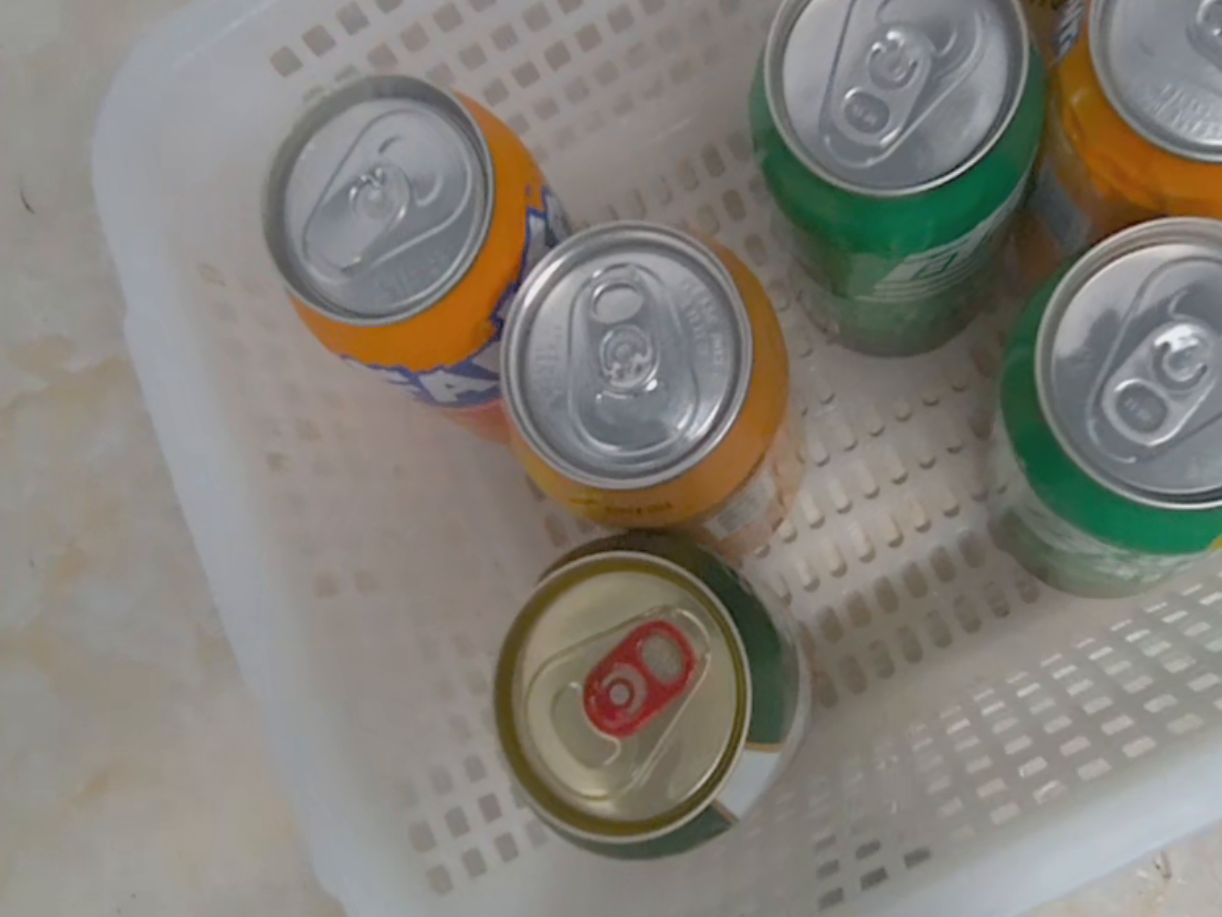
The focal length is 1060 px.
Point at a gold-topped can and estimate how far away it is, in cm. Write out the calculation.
Pixel: (632, 692)
Edge pixels: (534, 804), (751, 586)
Span in pixels = √((751 - 534)² + (804 - 586)²) = 308 px
True span ≈ 6.0 cm
Distance = focal length · true span / span in pixels = 1060 · 6.0 / 308 = 20.6 cm
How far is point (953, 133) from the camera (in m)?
0.215
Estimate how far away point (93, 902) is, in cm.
35.2
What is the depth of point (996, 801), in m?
0.230
